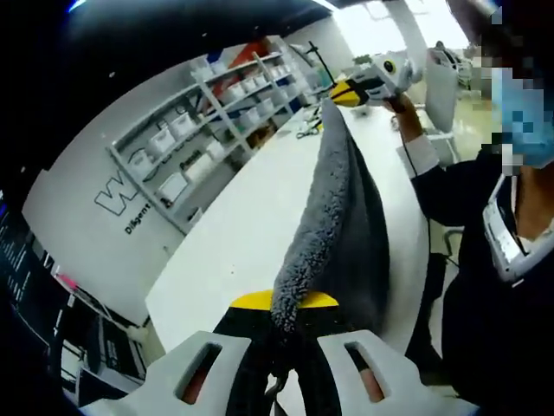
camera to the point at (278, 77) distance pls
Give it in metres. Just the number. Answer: 3.24
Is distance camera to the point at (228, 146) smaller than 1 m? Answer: no
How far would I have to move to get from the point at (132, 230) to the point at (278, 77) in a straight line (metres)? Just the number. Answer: 3.94
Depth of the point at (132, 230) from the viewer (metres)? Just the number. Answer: 1.95
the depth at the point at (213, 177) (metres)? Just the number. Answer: 2.94
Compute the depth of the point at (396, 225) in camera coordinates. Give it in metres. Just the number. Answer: 0.43
